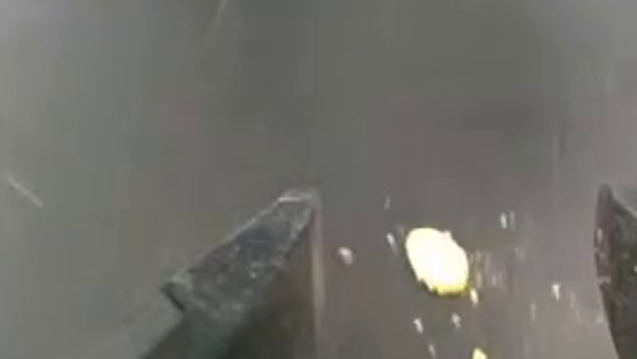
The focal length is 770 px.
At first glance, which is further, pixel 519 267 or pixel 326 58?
pixel 326 58

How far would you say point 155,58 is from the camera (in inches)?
7.88

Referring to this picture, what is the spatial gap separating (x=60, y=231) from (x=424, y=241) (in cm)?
8.4

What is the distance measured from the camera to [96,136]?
19.4cm

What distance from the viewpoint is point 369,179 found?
0.183 m

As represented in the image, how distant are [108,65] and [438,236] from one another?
0.311 feet

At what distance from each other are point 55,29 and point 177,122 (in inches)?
1.76

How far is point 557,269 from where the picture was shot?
0.171 metres

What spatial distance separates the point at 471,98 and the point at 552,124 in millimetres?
21

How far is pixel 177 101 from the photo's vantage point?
0.641ft

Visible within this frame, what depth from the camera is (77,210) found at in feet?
0.615

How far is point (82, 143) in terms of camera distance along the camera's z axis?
0.193m

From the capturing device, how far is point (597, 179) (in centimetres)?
17.8

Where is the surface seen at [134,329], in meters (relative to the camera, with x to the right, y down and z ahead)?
(-0.016, 0.013, 0.070)

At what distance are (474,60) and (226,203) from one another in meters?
0.070

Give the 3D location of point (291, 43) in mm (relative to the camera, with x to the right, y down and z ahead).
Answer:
(-7, -35, 198)

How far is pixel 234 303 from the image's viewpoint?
0.074 m

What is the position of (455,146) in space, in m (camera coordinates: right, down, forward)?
(0.033, -0.008, 0.184)

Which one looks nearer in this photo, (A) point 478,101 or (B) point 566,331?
(B) point 566,331
